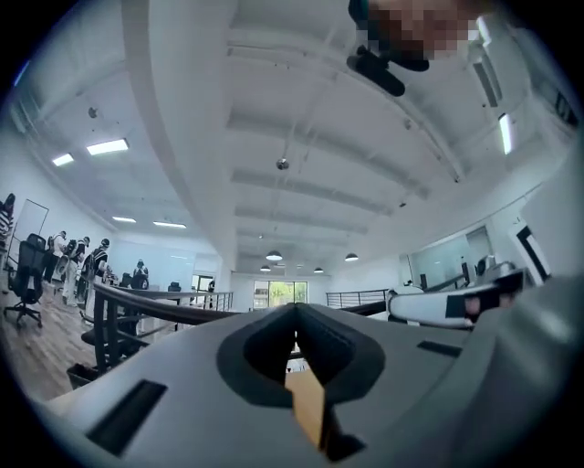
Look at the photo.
| viewer distance to point (167, 269) | 3.68 metres |
| distance from camera to point (219, 237) | 3.21 metres |
| d(point (167, 269), point (355, 229)) | 7.18 metres |
| direct distance point (219, 237)–point (385, 286) | 5.92 metres |
| distance point (357, 175) to point (364, 221) | 2.60 metres |
| distance camera to point (357, 175) | 2.96 metres |
| point (355, 229) depth estimate | 5.36 metres |
